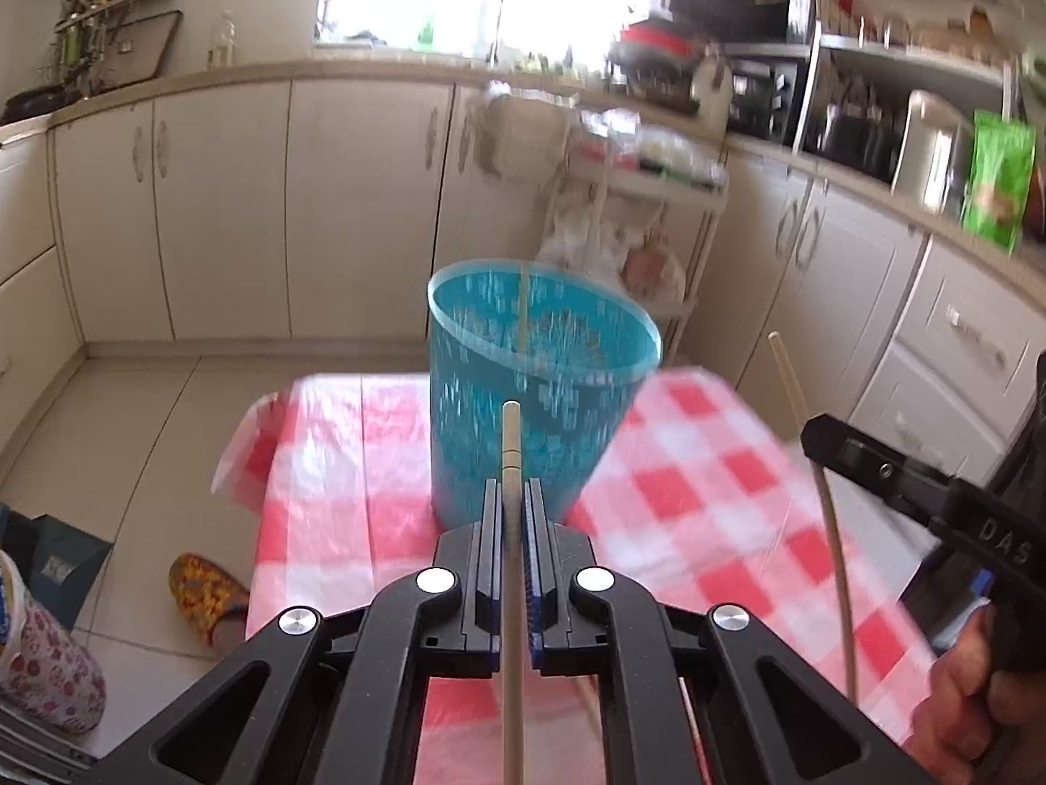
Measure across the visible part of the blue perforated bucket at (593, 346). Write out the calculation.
Actual size ~ 10.8 cm
Edges: (431, 395), (636, 391)
Size in pixels = sqrt((636 - 431)**2 + (395 - 391)**2) = 205 px
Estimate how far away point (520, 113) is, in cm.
76.7
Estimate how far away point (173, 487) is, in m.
0.712
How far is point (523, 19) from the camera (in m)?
1.197
